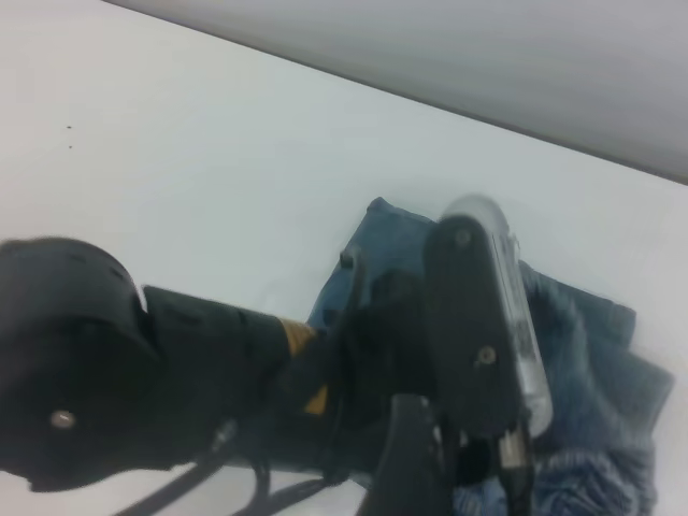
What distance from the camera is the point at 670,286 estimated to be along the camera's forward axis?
0.485 meters

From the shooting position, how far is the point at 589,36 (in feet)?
1.670

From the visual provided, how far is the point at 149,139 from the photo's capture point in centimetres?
65.7

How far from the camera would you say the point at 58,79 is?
72.0 cm

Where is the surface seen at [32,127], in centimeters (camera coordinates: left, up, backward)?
(32.3, 14.4, -69.8)

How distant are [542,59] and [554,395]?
280mm

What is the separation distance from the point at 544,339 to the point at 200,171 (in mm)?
349

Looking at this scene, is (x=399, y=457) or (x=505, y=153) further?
(x=505, y=153)

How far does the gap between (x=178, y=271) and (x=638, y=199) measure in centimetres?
38.9

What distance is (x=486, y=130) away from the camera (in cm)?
57.7

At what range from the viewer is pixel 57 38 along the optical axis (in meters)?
0.748

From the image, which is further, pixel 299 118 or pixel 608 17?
pixel 299 118

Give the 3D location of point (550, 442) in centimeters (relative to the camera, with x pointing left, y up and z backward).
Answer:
(-14.4, -12.1, -44.6)

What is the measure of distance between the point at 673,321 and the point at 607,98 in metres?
0.202

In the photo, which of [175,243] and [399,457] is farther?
[175,243]

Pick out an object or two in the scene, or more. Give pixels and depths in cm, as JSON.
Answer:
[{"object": "pants", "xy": [581, 356], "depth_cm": 46.5}]

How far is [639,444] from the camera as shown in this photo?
431 mm

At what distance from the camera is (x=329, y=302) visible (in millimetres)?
531
